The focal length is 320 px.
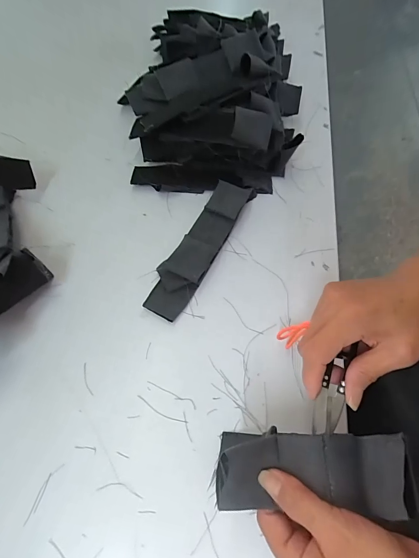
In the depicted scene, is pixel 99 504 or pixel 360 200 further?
pixel 360 200

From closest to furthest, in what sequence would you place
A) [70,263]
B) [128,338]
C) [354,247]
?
[128,338], [70,263], [354,247]

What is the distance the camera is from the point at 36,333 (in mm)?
355

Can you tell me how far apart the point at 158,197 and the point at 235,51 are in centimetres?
22.2

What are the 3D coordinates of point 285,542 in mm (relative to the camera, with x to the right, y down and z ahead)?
(48, 166, 199)

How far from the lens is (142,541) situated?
0.883 feet

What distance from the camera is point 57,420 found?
313 mm

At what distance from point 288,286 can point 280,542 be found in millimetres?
244

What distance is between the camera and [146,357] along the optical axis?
342mm

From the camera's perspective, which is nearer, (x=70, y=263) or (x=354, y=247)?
(x=70, y=263)

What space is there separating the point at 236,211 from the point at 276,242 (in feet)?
0.217

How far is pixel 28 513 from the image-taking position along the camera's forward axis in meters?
0.278

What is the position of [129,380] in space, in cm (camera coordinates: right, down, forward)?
(-8.3, 10.6, 33.0)

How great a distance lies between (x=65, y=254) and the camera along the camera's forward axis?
0.401 meters

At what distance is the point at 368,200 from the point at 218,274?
4.268 ft

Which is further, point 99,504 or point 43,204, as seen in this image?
point 43,204

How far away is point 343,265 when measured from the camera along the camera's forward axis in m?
1.239

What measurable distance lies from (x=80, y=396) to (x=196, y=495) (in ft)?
0.481

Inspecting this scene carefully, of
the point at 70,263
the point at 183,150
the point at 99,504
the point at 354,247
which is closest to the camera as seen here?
the point at 99,504

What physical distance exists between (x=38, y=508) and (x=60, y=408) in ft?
0.271

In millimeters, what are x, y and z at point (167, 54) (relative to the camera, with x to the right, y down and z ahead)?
(-76, -409, 577)

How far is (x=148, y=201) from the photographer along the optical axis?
17.71 inches

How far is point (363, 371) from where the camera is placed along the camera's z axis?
0.726 feet
